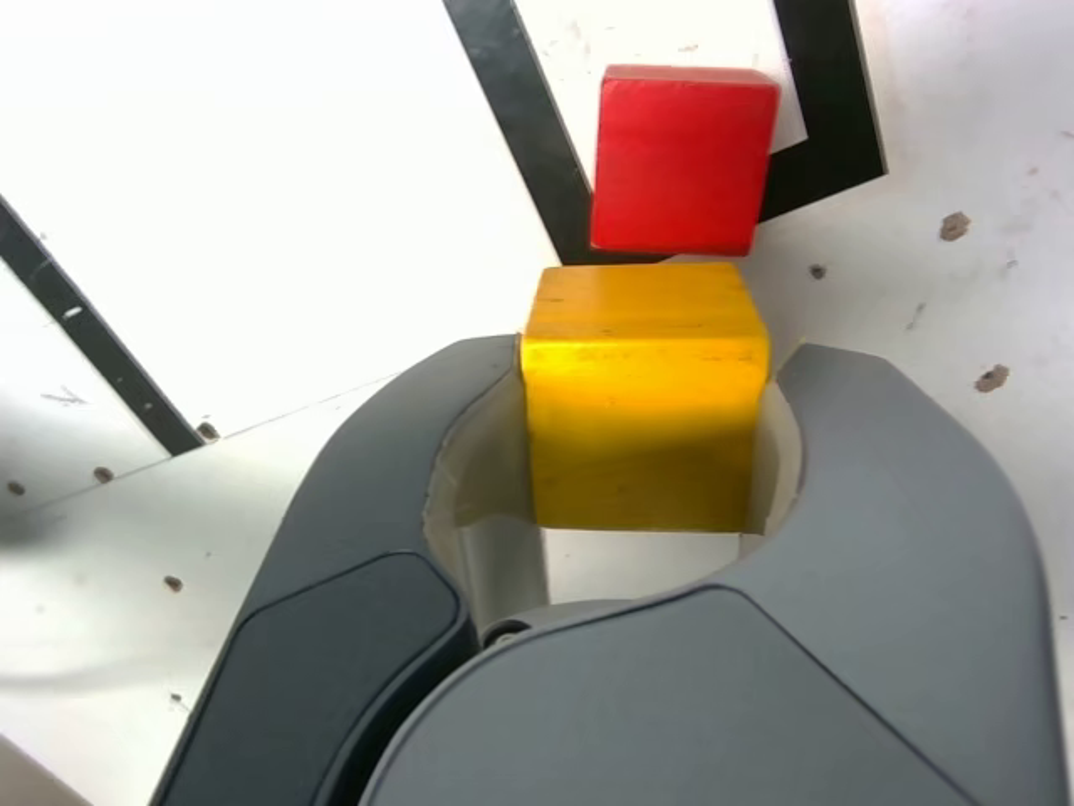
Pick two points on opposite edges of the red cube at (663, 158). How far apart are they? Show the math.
True size ≈ 3.9 cm
Edges: (598, 154), (765, 166)
Size in pixels = √((765 − 598)² + (166 − 154)²) = 167 px
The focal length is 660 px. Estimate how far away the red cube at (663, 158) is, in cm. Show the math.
Depth = focal length × true size ÷ size in pixels = 660 × 3.9 ÷ 167 = 15.4 cm
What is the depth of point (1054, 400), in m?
0.213
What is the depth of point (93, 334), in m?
0.251
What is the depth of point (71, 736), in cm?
41.8
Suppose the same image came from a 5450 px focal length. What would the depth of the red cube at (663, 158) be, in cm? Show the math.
Depth = focal length × true size ÷ size in pixels = 5450 × 3.9 ÷ 167 = 127.3 cm
